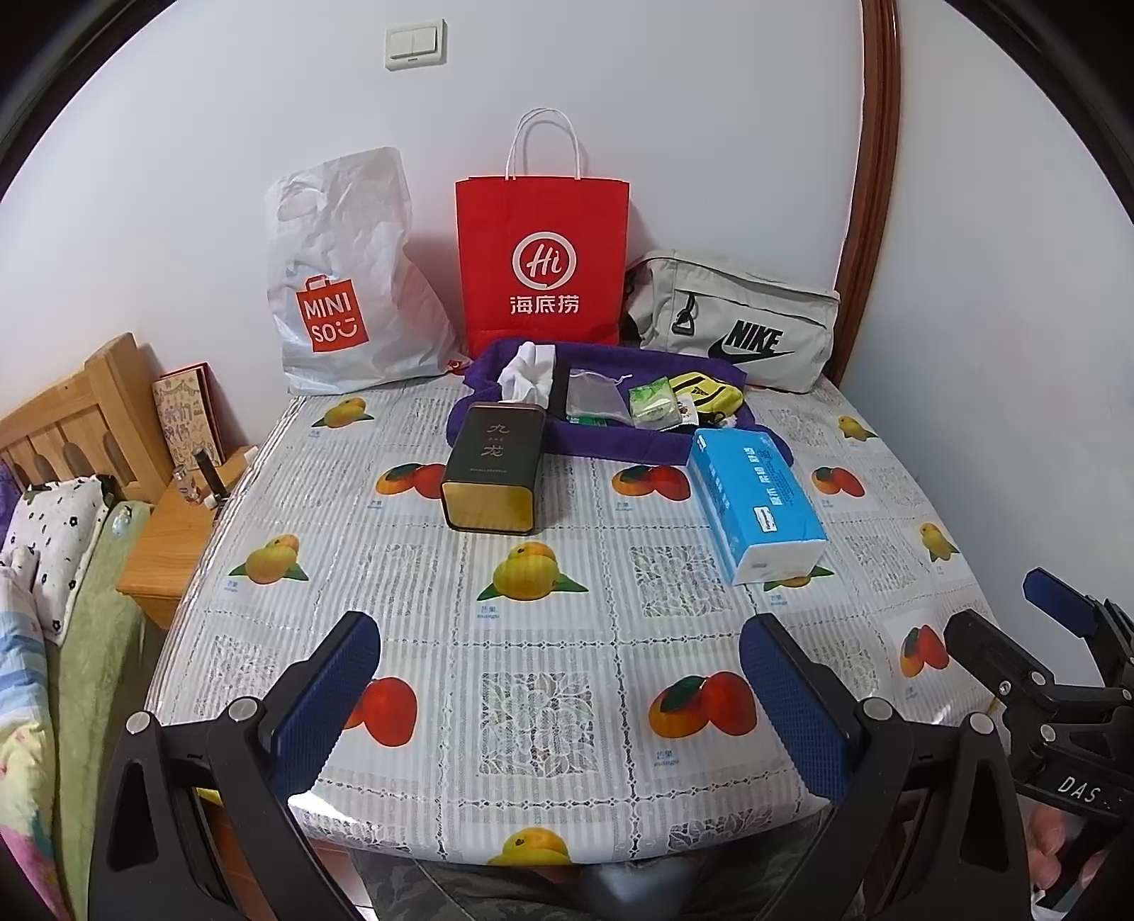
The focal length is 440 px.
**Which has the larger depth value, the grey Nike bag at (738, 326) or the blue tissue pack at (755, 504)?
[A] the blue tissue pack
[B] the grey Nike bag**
[B]

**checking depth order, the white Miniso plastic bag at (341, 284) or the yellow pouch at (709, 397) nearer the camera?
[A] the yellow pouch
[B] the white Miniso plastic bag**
[B]

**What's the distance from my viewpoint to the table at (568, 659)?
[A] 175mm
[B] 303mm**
[B]

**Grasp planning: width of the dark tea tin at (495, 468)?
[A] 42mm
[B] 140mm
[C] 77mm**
[C]

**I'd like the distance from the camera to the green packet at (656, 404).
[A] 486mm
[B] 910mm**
[A]

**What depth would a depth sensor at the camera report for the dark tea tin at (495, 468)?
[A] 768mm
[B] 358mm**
[B]

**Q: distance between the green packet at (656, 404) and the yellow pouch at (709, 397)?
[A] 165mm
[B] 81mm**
[B]

